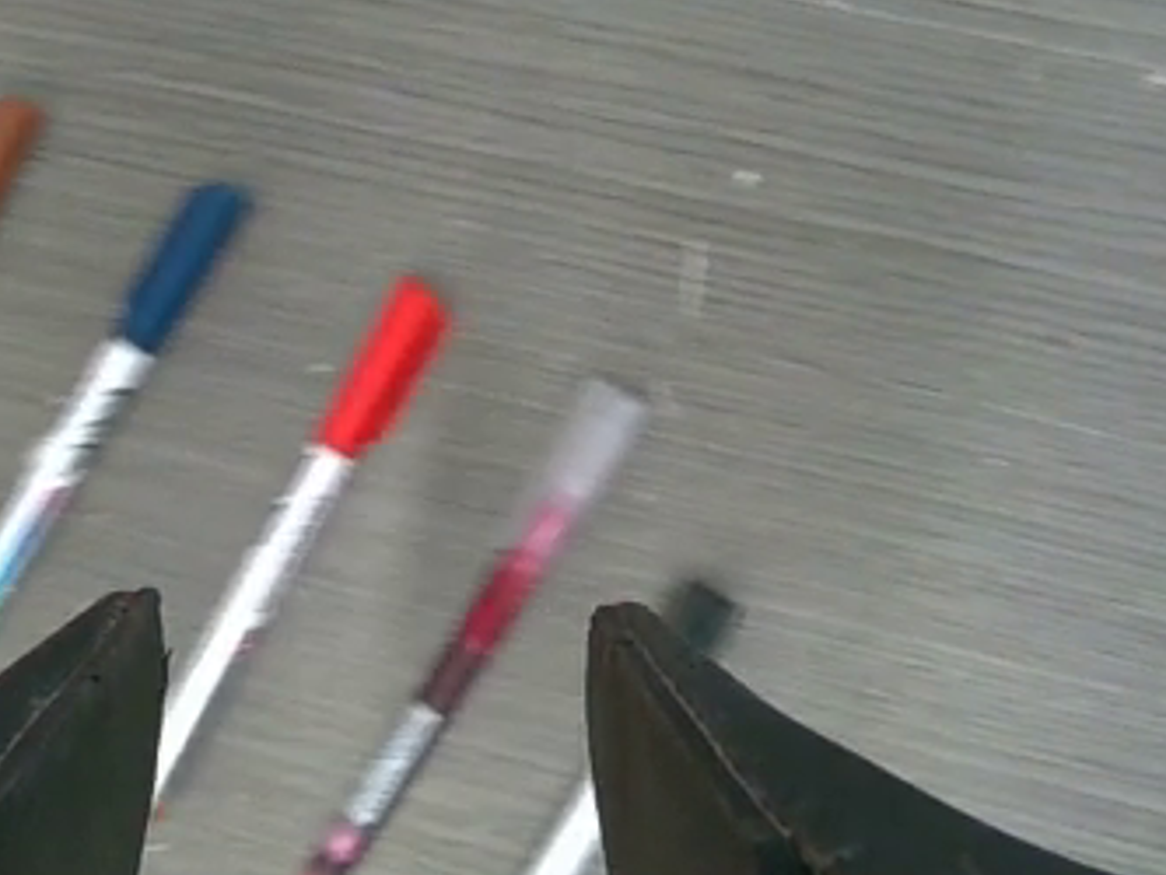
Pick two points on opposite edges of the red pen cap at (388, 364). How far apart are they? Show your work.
Actual size ≈ 4.1 cm
Edges: (337, 453), (430, 293)
Size in the image = √((430 - 337)² + (453 - 293)²) = 185 px
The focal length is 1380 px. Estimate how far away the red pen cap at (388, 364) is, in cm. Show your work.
Depth = focal length × actual size / size in the image = 1380 × 4.1 / 185 = 30.6 cm
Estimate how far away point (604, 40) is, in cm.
30.3
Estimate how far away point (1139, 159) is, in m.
0.288
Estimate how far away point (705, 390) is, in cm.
30.2
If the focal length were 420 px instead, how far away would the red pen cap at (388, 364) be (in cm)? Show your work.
Depth = focal length × actual size / size in the image = 420 × 4.1 / 185 = 9.3 cm
